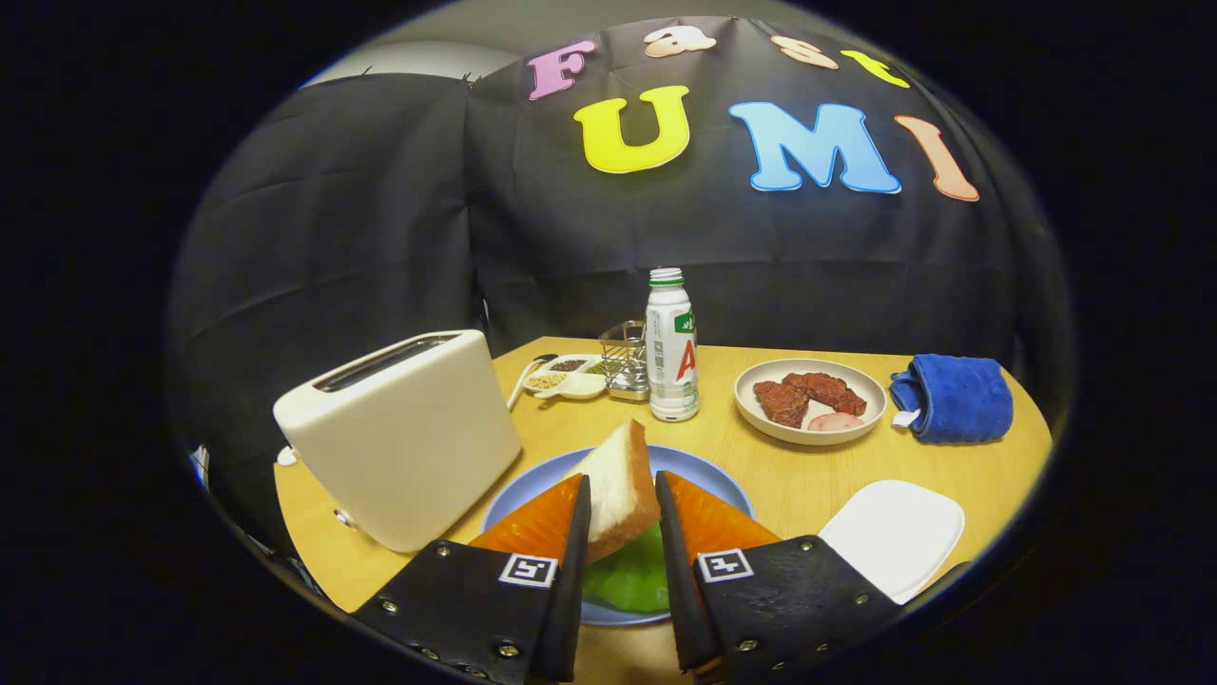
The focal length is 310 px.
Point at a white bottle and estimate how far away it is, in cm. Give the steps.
Position in the image: (670, 347)
Edges: (645, 346), (696, 343)
Span in the image = √((696 − 645)² + (346 − 343)²) = 51 px
Actual span ≈ 6.0 cm
Distance = focal length × actual span / span in the image = 310 × 6.0 / 51 = 36.5 cm
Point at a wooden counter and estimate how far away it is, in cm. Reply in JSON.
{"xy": [789, 477], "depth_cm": 23.3}
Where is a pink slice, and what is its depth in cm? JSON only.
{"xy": [835, 421], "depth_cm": 28.2}
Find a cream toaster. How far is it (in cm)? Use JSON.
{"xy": [404, 433], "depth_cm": 17.8}
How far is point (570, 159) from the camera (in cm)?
66.8
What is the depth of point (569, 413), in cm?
43.9
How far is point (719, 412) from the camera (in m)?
0.380
